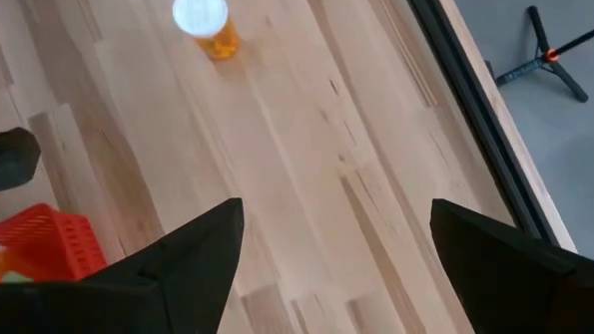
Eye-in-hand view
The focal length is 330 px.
<question>Along the tool's pointing axis, how far past the tip is the basket located at (44, 234)? No need to be exact. Write numbers in words.</question>
<answer>Fifteen centimetres.</answer>
<question>What is the projected distance from the fingertips to the translucent orange pill bottle located at (200, 6) along the approach direction? No need to be exact. Write numbers in words.</question>
<answer>Twenty centimetres.</answer>
<question>How far must I translate sideways so my jaws align with the basket located at (44, 234)? No need to be exact. Write numbers in words.</question>
<answer>Twenty-five centimetres left.</answer>
<question>From the wrist cam's point of view, where is the translucent orange pill bottle located at (200, 6) relative to the gripper's aim, horizontally and vertically? No need to be exact. Write numbers in words.</question>
<answer>Ten centimetres left; eight centimetres up.</answer>
